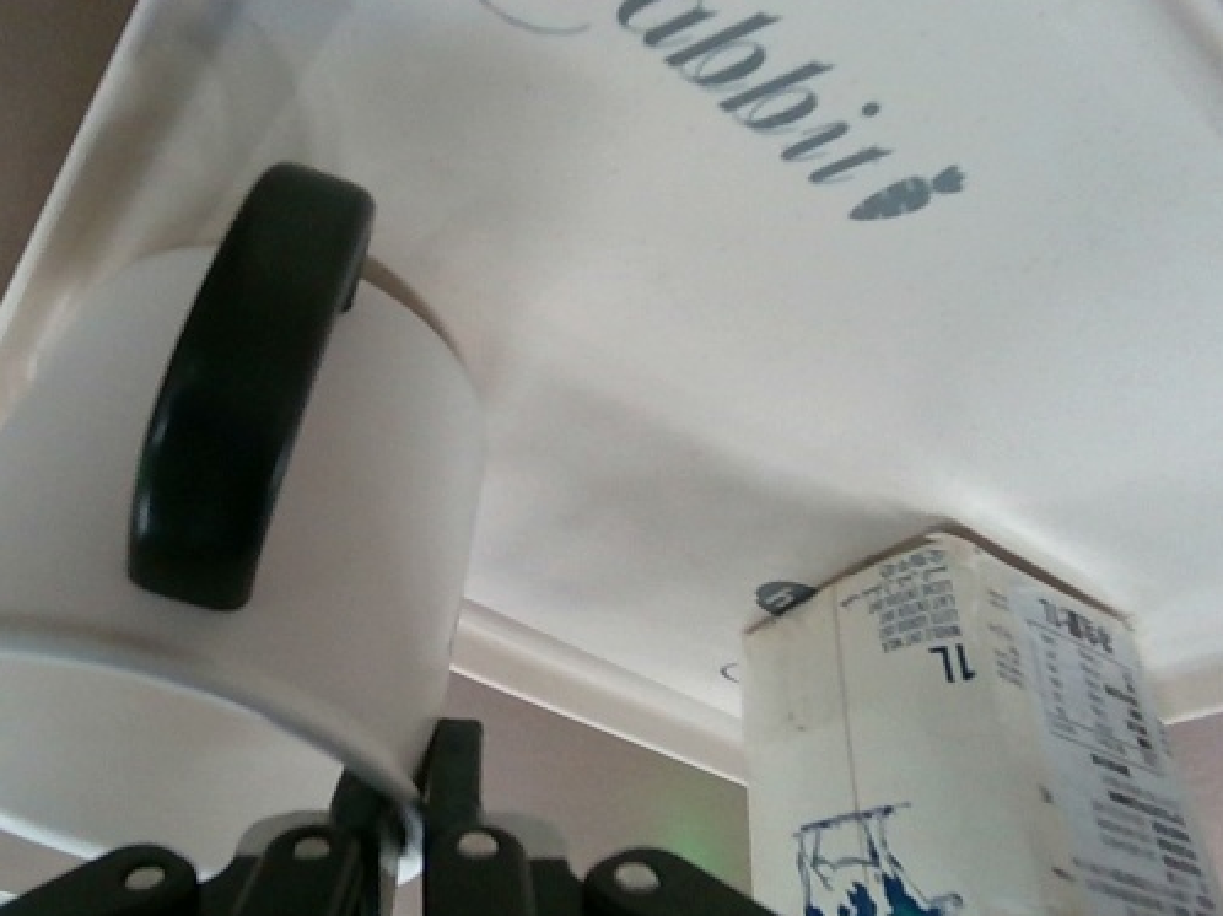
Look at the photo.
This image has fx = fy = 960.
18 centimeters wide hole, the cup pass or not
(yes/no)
yes
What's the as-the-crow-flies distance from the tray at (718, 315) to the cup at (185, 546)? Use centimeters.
Roughly 11 centimeters.
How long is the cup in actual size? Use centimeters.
Estimated 12 centimeters.
